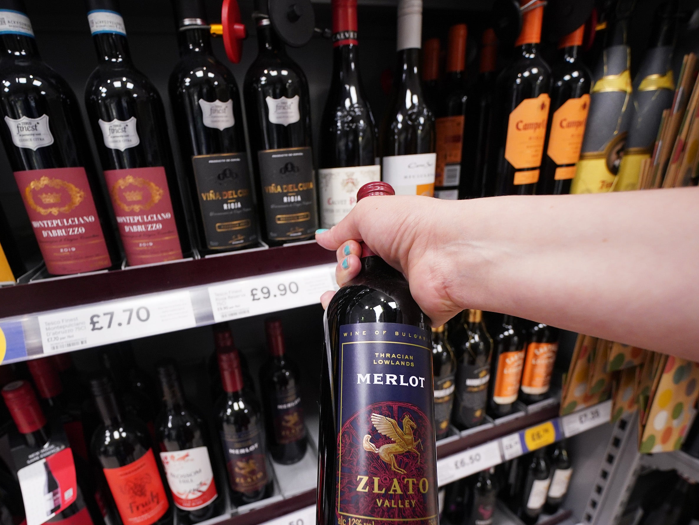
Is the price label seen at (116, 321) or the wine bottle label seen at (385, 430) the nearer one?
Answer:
In the comparison between the price label seen at (116, 321) and the wine bottle label seen at (385, 430), the closer to the camera is the wine bottle label.
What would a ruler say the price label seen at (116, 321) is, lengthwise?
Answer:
Measured end to end, the price label seen at (116, 321) is approximately 10.6 centimeters.
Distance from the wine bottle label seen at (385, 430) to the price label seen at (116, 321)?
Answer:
A string stretched from the price label seen at (116, 321) to the wine bottle label seen at (385, 430) would measure 19.6 centimeters.
